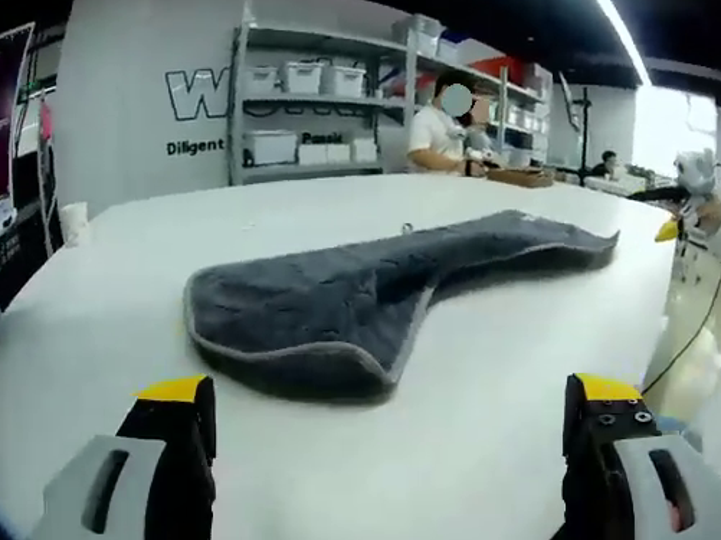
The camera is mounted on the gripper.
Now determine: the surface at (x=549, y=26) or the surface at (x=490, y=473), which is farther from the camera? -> the surface at (x=549, y=26)
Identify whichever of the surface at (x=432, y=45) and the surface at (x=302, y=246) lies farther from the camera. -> the surface at (x=432, y=45)
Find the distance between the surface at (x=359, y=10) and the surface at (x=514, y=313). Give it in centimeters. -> 354.8 centimetres
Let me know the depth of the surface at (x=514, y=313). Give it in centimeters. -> 28.9 centimetres
